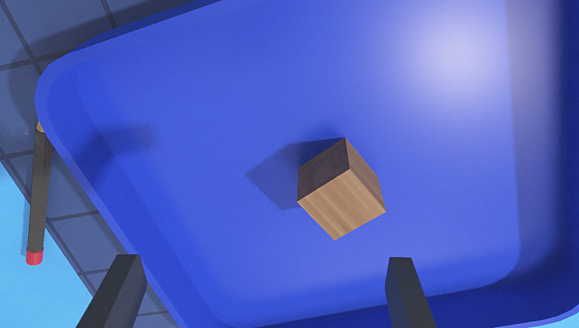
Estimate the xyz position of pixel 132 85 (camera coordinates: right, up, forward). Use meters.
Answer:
(-0.088, 0.044, 0.238)

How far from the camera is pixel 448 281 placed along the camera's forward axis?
1.011 feet

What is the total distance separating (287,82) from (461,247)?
0.547 feet

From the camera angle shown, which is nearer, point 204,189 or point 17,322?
point 204,189

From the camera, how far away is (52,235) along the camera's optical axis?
0.30m

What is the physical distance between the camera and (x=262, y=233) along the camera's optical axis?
0.957 feet

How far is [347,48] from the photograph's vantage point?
22.2cm

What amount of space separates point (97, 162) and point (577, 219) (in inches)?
11.38

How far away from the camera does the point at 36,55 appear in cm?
23.5

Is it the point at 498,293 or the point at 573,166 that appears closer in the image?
the point at 573,166

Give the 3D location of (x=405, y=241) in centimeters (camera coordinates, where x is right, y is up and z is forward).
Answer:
(8.0, -5.3, 29.0)

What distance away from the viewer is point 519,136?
0.24 metres

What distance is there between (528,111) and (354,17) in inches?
4.44

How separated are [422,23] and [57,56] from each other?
0.646 ft

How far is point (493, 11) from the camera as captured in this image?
210mm

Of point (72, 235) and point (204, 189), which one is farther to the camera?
point (72, 235)

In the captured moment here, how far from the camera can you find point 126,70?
234mm
